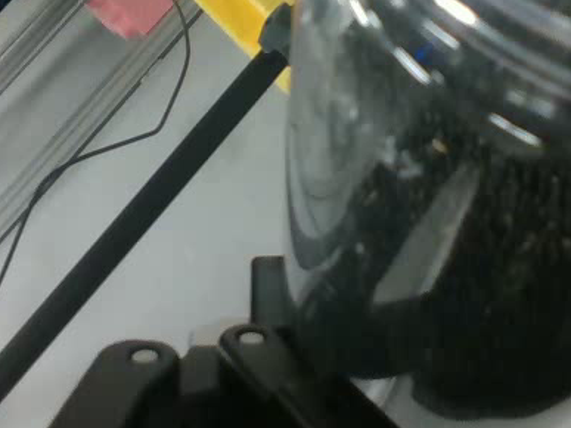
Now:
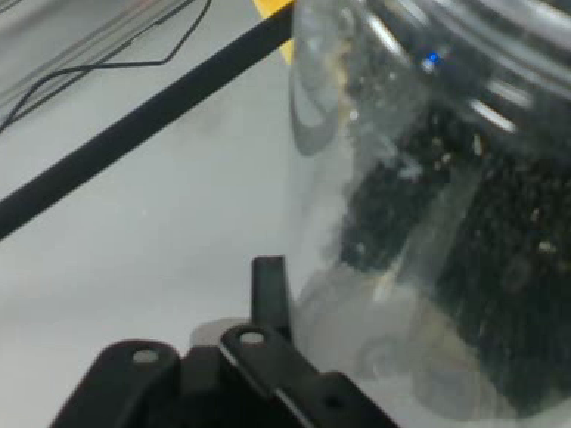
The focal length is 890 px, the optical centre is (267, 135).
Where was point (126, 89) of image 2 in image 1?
[146, 131]
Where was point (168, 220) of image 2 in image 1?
[214, 256]
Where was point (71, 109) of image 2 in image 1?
[100, 163]
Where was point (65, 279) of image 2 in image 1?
[130, 337]
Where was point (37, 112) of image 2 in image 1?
[69, 173]
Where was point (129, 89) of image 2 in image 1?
[149, 130]
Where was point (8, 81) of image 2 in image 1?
[34, 149]
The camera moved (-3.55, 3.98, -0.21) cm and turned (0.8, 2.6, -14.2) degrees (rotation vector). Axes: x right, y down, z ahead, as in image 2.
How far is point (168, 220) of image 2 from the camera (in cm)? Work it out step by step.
Same point in image 1: (214, 256)
Lens distortion: small
With the camera's turn undone = (214, 256) rotated by (-0.8, -2.6, 14.2) degrees = (144, 247)
Disparity in y = 247 - 220 = 27 px
Pixels from centre = 247 - 135 = 112 px
Depth = (focal length * move down - pixels from centre * move ahead) / disparity = (890 * 3.98 - 112 * (-0.21)) / 27 = (3542.2 - (-23.52)) / 27 = 3565.72 / 27 = 132.1 cm
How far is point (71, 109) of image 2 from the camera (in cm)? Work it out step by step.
Same point in image 1: (100, 163)
Lens distortion: small
With the camera's turn undone = (100, 163) rotated by (-0.8, -2.6, 14.2) degrees = (55, 128)
Disparity in y = 128 - 109 = 19 px
Pixels from centre = 128 - 135 = -7 px
Depth = (focal length * move down - pixels from centre * move ahead) / disparity = (890 * 3.98 - (-7) * (-0.21)) / 19 = (3542.2 - 1.47) / 19 = 3540.73 / 19 = 186.4 cm
